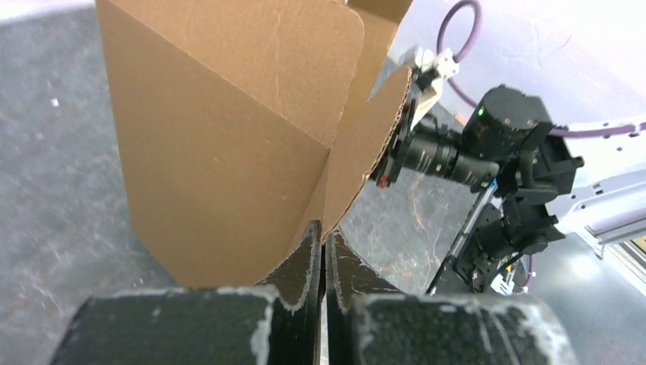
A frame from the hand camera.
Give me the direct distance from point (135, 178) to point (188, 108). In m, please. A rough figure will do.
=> roughly 0.13 m
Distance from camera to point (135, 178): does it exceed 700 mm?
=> no
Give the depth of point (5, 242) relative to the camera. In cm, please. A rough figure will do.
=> roughly 34 cm
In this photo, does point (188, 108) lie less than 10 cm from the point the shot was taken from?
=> no
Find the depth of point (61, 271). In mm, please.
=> roughly 343 mm
